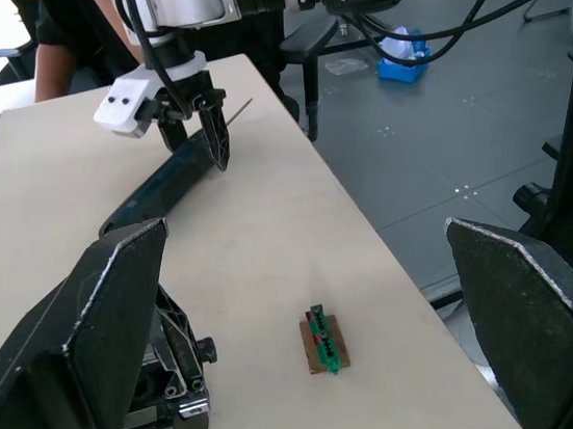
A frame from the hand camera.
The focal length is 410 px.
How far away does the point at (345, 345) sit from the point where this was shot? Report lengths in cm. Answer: 29.1 cm
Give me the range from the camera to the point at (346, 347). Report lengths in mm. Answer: 290 mm
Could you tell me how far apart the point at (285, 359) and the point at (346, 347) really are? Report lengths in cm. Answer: 4.4 cm
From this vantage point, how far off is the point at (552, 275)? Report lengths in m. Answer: 0.070 m
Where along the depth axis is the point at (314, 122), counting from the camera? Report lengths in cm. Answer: 107.7 cm
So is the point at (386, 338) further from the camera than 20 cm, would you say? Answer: yes
